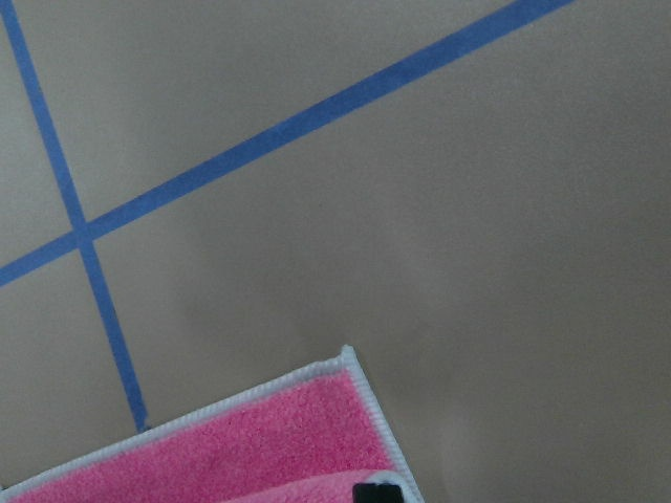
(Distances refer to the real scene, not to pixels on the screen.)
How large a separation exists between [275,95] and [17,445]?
0.25 meters

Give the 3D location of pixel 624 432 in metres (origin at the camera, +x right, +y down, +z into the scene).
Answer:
(0.106, 0.067, 0.177)

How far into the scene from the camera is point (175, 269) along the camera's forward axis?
238 mm

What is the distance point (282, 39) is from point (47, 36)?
5.51 inches

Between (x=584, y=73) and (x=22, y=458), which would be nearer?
(x=584, y=73)

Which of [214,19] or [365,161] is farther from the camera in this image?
[214,19]

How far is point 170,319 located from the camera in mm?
240

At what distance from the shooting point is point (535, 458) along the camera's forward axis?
0.19 meters

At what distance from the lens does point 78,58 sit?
0.829ft

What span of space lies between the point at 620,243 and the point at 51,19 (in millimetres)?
294

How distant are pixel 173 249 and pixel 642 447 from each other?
21.4cm

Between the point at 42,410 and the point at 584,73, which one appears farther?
the point at 42,410

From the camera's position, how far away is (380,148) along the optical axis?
0.20 metres

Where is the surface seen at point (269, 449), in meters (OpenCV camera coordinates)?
(-0.030, 0.092, 0.223)

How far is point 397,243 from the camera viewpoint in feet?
0.66

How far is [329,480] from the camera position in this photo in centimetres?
20.9

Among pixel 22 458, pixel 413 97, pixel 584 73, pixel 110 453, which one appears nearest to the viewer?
pixel 584 73

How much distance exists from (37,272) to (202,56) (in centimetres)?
15.2

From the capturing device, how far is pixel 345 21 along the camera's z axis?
0.20 metres

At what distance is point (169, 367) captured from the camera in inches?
9.49

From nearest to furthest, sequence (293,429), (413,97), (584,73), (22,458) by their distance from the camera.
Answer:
1. (584,73)
2. (413,97)
3. (293,429)
4. (22,458)

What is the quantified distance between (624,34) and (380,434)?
180 mm

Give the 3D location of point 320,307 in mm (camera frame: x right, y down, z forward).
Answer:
(-7, 25, 214)
